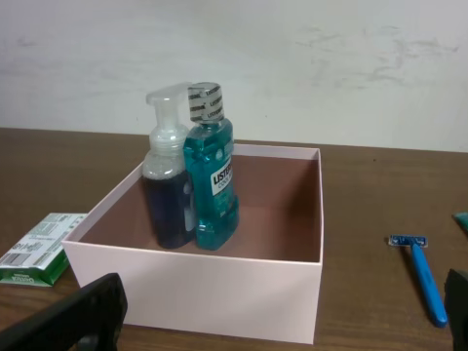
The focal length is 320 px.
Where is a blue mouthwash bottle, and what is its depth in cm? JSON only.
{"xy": [209, 137], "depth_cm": 29.9}
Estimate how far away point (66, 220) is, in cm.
35.7
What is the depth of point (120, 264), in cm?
23.2
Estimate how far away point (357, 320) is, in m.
0.281
